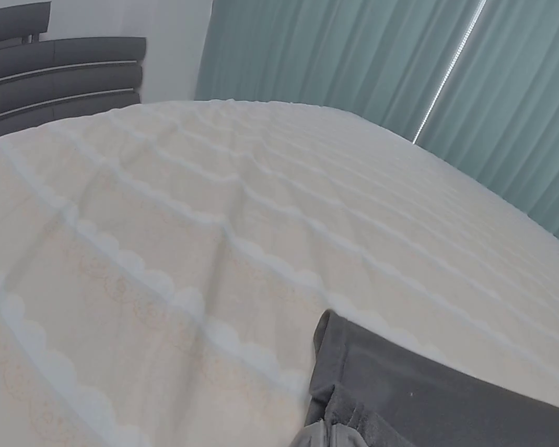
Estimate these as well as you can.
farther from viewpoint the surface at <550, 398> vs the surface at <266, 69>:
the surface at <266, 69>
sensor-to-surface at <509, 94> distance:
1069 mm
measured depth of the surface at <438, 128>:
1331 mm
dist the surface at <257, 332> to the surface at <156, 213>:
137 mm
